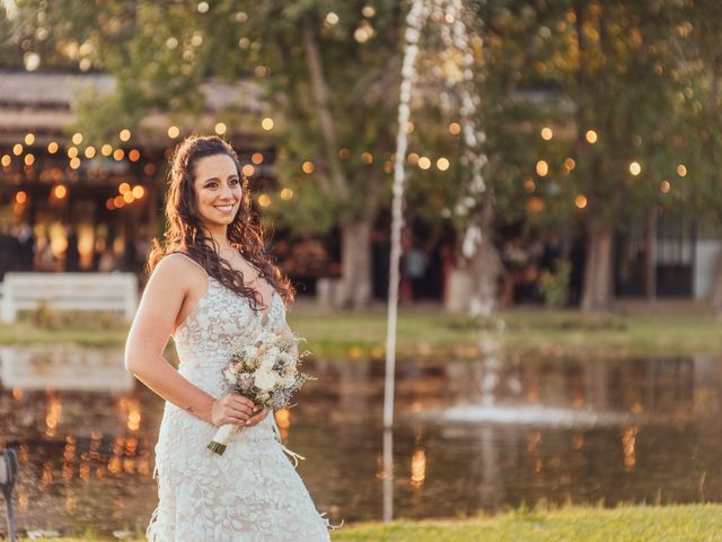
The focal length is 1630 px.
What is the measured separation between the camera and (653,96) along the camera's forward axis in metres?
28.5

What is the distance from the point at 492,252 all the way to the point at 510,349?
751 centimetres

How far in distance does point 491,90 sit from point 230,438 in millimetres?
23739

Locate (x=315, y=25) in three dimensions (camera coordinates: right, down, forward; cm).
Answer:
(-80, -431, 2862)

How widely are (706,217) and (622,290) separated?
260 inches

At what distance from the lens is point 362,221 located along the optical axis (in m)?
30.4

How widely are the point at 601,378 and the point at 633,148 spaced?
1082cm

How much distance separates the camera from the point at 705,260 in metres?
38.1

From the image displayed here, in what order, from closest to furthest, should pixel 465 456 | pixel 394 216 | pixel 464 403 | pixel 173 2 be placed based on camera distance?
pixel 465 456 < pixel 464 403 < pixel 173 2 < pixel 394 216

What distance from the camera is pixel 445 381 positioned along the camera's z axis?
18.7 m

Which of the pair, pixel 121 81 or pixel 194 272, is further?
pixel 121 81

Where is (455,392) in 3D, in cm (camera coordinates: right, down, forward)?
(101, 130, 1742)

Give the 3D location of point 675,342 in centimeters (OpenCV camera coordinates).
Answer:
(469, 107, 2431)

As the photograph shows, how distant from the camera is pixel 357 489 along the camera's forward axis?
1098cm

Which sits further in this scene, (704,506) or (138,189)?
(138,189)

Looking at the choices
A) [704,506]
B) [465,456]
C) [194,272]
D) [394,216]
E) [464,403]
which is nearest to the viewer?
[194,272]

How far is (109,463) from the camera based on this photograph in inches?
470

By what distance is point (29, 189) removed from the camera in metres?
37.5

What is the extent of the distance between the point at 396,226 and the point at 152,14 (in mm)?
7752

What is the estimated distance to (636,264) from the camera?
37.7m

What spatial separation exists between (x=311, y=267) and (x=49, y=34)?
934 cm

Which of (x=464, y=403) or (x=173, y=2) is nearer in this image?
(x=464, y=403)

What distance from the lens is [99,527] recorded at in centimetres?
938
